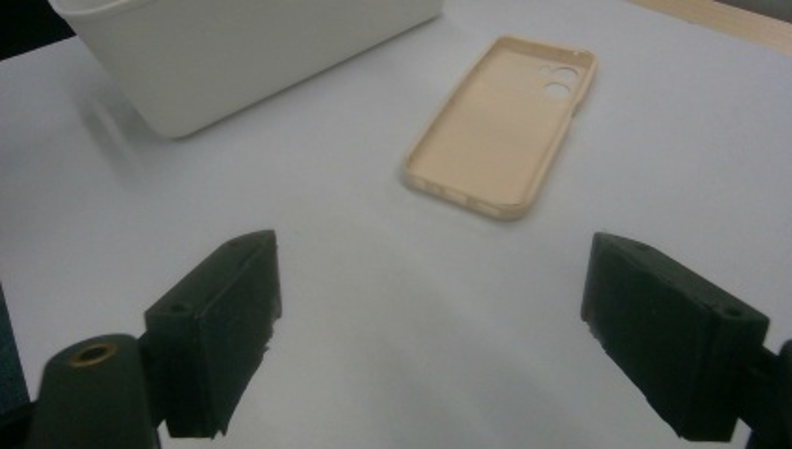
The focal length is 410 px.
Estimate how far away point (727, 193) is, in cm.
22.5
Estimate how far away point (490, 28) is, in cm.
34.2
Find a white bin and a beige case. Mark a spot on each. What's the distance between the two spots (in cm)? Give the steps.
White bin: at (241, 57), depth ~ 26.8 cm
Beige case: at (505, 120), depth ~ 27.2 cm
Gap across the image ~ 18.1 cm
Depth gap = 27.2 - 26.8 = 0.4 cm
Total distance = sqrt(gap across the image**2 + depth gap**2) = sqrt(18.1**2 + 0.4**2) = 18.1 cm
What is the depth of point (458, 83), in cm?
28.9
